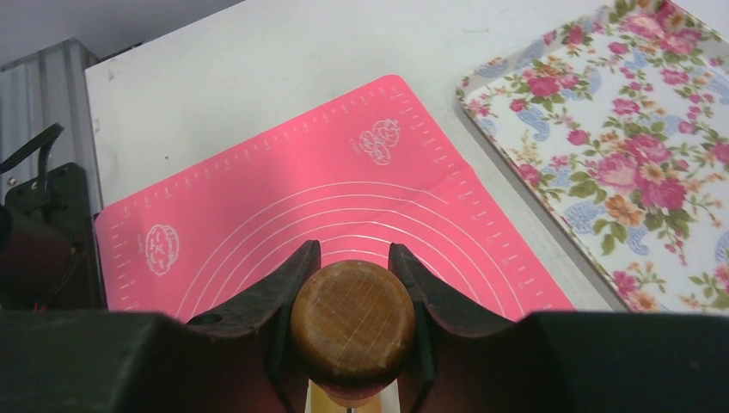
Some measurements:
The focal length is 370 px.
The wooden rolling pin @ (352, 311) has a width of 1.1 inches.
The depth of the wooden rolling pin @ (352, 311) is 3.3 inches.
